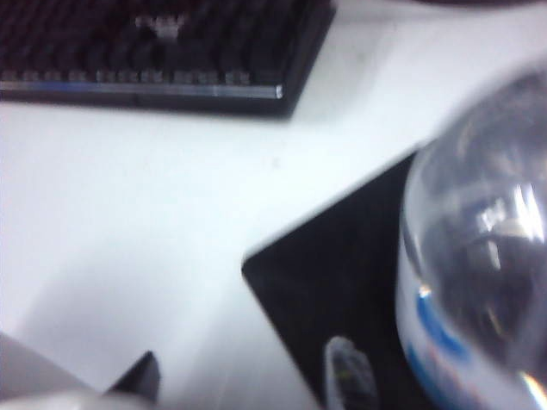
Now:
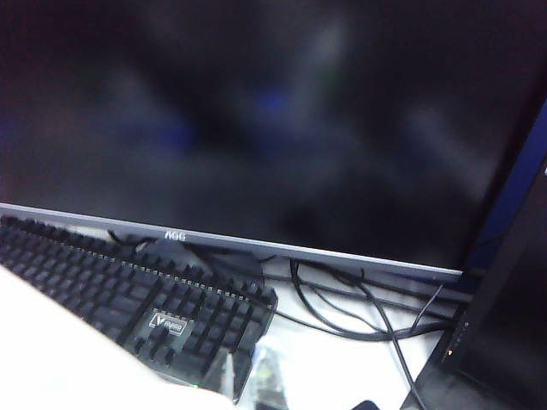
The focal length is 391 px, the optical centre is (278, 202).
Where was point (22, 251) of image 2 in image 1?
out of view
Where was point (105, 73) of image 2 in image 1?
out of view
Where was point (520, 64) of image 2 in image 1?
out of view
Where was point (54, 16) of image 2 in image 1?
out of view
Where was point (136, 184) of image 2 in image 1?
out of view
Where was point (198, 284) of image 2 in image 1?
out of view
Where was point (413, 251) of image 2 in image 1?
out of view
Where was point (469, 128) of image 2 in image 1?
out of view
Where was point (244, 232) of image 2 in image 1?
out of view
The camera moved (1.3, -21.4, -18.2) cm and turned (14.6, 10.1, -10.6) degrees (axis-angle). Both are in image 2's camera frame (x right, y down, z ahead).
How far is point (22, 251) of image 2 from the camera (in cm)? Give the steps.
Match in image 1: out of view, so can't triangulate
Depth ≈ 53.7 cm
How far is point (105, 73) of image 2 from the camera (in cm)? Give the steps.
Match in image 1: out of view, so can't triangulate
Depth ≈ 34.3 cm
